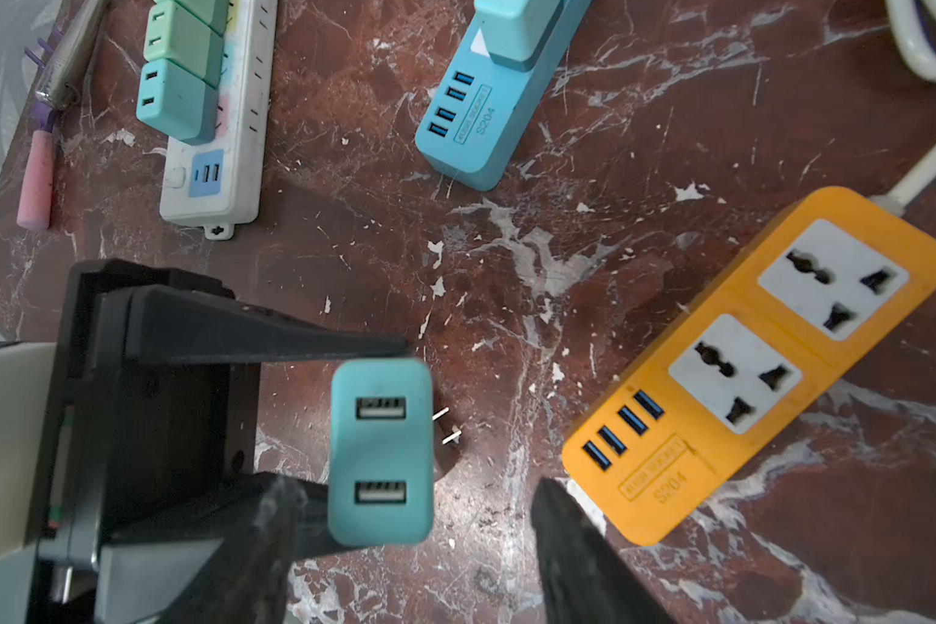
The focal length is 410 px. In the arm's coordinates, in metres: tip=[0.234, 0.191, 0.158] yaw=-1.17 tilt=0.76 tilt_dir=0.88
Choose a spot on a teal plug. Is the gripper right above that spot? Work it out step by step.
Teal plug: at (379, 462)
Spot straight below the gripper: (415, 494)
Error right in the picture: about -0.008 m
Error up in the picture: about 0.007 m
Picture right, in the arm's axes = (cos(yaw), sin(yaw)) = (cos(-1.17), sin(-1.17)) = (0.390, -0.921)
Picture up, in the arm's axes = (-sin(yaw), cos(yaw)) = (0.921, 0.390)
Move = error right * picture right + error up * picture up = -0.008 * (0.390, -0.921) + 0.007 * (0.921, 0.390) = (0.003, 0.010) m
Target = tip + move = (0.234, 0.191) + (0.003, 0.010) = (0.237, 0.201) m
Distance to move = sqrt(0.003^2 + 0.010^2) = 0.010 m
Lined up (within 0.02 m)? 0.010 < 0.02, so yes
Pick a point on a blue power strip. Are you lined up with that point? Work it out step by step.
Blue power strip: at (478, 140)
Spot straight below the gripper: (415, 494)
Error right in the picture: about -0.011 m, ignoring height (the point only appears right of the landing spot because of the viewpoint)
Error up in the picture: about 0.140 m
Picture right, in the arm's axes = (cos(yaw), sin(yaw)) = (cos(-1.17), sin(-1.17)) = (0.390, -0.921)
Picture up, in the arm's axes = (-sin(yaw), cos(yaw)) = (0.921, 0.390)
Move = error right * picture right + error up * picture up = -0.011 * (0.390, -0.921) + 0.140 * (0.921, 0.390) = (0.125, 0.065) m
Target = tip + move = (0.234, 0.191) + (0.125, 0.065) = (0.359, 0.256) m
Distance to move = sqrt(0.125^2 + 0.065^2) = 0.141 m
Lined up (within 0.02 m)? 0.141 >= 0.02, so no
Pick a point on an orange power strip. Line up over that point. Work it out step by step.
Orange power strip: at (655, 488)
Spot straight below the gripper: (415, 494)
Error right in the picture: about 0.060 m
Error up in the picture: about -0.022 m
Picture right, in the arm's axes = (cos(yaw), sin(yaw)) = (cos(-1.17), sin(-1.17)) = (0.390, -0.921)
Picture up, in the arm's axes = (-sin(yaw), cos(yaw)) = (0.921, 0.390)
Move = error right * picture right + error up * picture up = 0.060 * (0.390, -0.921) + (-0.022) * (0.921, 0.390) = (0.003, -0.064) m
Target = tip + move = (0.234, 0.191) + (0.003, -0.064) = (0.237, 0.127) m
Distance to move = sqrt(0.003^2 + (-0.064)^2) = 0.064 m
Lined up before the move (within 0.02 m)? 0.064 >= 0.02, so no
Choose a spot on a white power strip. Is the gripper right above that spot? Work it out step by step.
White power strip: at (251, 84)
Spot straight below the gripper: (415, 494)
Error right in the picture: about -0.191 m
Error up in the picture: about 0.221 m
Picture right, in the arm's axes = (cos(yaw), sin(yaw)) = (cos(-1.17), sin(-1.17)) = (0.390, -0.921)
Picture up, in the arm's axes = (-sin(yaw), cos(yaw)) = (0.921, 0.390)
Move = error right * picture right + error up * picture up = -0.191 * (0.390, -0.921) + 0.221 * (0.921, 0.390) = (0.129, 0.262) m
Target = tip + move = (0.234, 0.191) + (0.129, 0.262) = (0.363, 0.453) m
Distance to move = sqrt(0.129^2 + 0.262^2) = 0.292 m
Lined up (within 0.02 m)? 0.292 >= 0.02, so no
